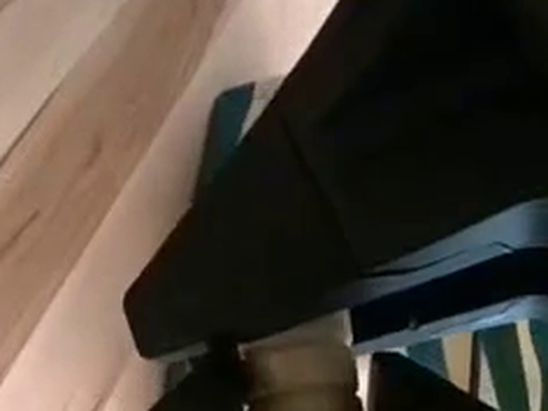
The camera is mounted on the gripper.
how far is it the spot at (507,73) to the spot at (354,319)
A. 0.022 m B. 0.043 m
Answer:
B
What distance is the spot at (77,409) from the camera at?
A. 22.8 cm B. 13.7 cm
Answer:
A
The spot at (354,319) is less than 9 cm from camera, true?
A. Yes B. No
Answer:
B
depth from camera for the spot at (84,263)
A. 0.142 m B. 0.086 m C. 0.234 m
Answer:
C
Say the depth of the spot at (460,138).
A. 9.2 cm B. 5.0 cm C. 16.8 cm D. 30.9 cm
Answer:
A
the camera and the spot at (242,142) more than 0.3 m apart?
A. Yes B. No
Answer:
B
